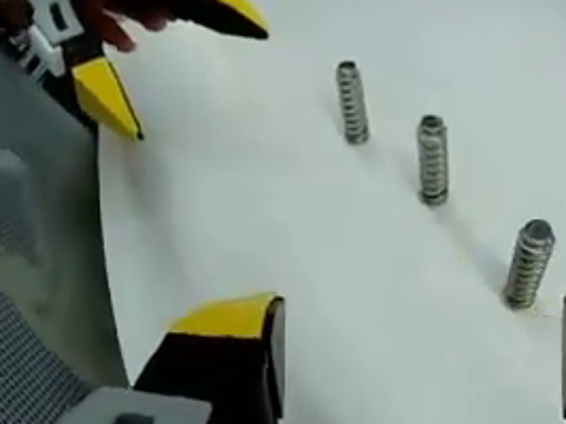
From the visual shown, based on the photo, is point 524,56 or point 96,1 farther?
point 524,56

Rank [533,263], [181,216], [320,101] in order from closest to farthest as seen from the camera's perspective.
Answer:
[533,263], [181,216], [320,101]

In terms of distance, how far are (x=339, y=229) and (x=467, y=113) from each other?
0.428ft

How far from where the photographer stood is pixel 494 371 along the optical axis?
0.18 meters

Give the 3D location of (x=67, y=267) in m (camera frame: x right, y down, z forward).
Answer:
(-0.152, 0.045, 0.288)

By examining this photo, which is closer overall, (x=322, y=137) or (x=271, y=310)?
(x=271, y=310)

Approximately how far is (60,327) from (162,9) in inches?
8.45

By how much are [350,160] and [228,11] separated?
125 millimetres

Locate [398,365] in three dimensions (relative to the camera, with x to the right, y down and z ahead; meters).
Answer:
(0.049, 0.073, 0.198)

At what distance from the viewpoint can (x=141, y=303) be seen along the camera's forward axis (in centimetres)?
25.7

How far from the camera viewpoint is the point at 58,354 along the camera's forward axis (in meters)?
0.24

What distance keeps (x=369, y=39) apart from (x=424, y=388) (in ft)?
1.05

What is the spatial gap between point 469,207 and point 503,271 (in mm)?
48

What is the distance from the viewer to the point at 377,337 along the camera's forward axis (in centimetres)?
20.9

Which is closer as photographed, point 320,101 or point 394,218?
point 394,218

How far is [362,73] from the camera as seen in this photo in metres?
0.36

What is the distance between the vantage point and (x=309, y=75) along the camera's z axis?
0.37 metres

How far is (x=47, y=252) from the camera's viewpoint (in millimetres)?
279

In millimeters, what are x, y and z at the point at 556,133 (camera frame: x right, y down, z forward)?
(184, -48, 261)

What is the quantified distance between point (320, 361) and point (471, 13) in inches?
14.45

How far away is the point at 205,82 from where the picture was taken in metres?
0.40

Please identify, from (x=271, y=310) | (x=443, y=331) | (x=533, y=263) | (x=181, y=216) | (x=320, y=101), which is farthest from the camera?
(x=320, y=101)

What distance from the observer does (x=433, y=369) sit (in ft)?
0.63
